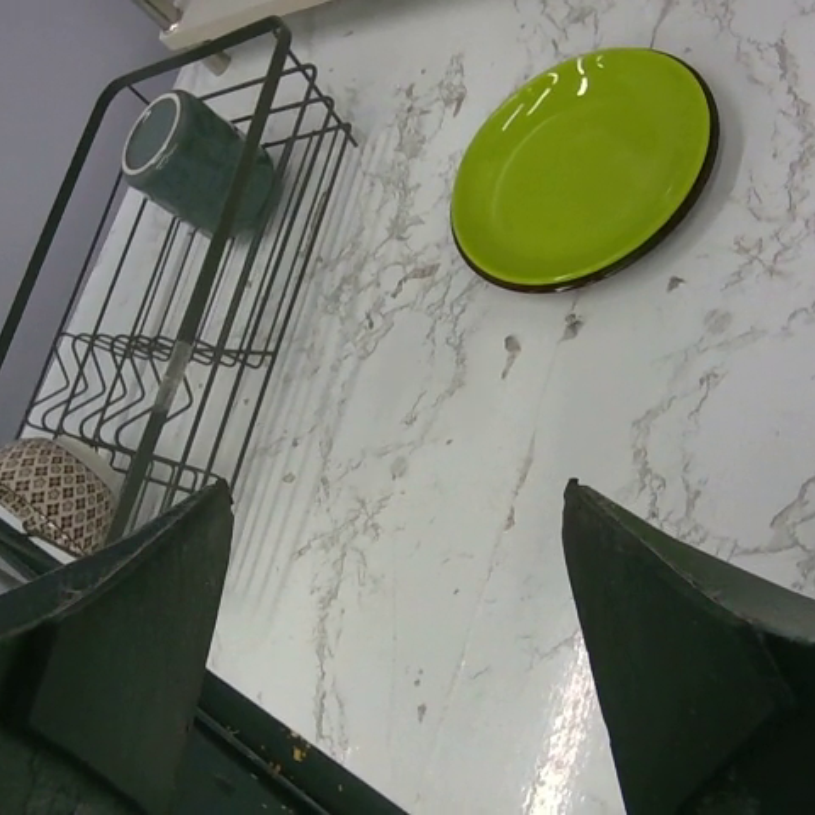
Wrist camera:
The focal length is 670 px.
The real-world width of the plate is close to 15 cm.
The photo places the rack at a depth of 63 cm.
Of the plate and the dark mug located at (182, 151), the one nearer the lens is the plate.
Measured point to point, the dark mug located at (182, 151) and the rack located at (114, 389) are 25 cm apart.
